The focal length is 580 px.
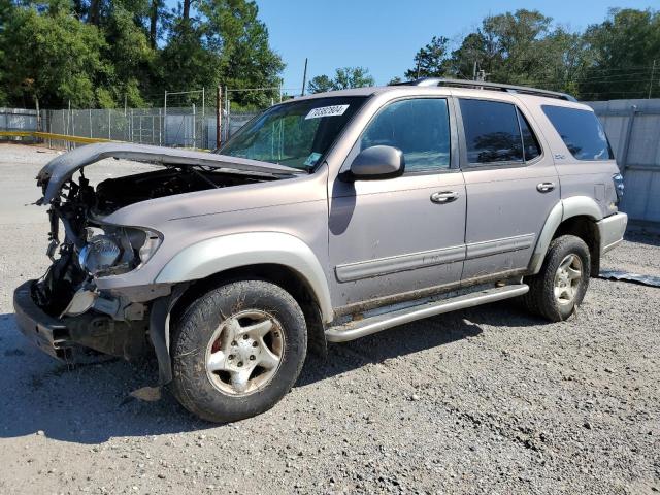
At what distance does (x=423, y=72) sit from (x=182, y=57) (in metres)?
28.1

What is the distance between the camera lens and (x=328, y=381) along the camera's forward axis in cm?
396

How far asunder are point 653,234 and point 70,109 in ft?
134

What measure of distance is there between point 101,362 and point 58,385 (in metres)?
0.37

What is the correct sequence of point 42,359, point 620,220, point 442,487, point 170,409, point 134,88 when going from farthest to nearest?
point 134,88
point 620,220
point 42,359
point 170,409
point 442,487

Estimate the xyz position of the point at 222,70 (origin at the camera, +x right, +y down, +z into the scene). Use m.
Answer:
(-9.86, -16.18, 52.94)

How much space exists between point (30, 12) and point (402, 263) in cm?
4665

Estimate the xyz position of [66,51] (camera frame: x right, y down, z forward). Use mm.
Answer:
(-18949, -14128, 41625)

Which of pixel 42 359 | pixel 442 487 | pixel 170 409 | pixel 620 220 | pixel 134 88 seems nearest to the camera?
pixel 442 487

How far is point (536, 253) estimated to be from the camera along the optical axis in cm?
481

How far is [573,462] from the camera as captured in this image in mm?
3041

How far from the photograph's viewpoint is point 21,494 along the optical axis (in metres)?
2.67

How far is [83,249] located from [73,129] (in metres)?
42.6

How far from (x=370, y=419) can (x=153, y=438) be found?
1.24m

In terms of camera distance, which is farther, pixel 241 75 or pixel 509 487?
pixel 241 75

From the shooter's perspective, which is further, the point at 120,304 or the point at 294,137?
the point at 294,137

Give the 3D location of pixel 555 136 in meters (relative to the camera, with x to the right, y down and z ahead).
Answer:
(1.96, -0.96, 5.02)

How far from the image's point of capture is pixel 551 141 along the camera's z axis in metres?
4.96

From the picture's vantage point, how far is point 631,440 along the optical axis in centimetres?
328

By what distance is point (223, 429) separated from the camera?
3.30 metres

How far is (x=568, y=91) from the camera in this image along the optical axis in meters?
47.1

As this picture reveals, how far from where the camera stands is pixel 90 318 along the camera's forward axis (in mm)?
3100

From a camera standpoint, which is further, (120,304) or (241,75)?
(241,75)
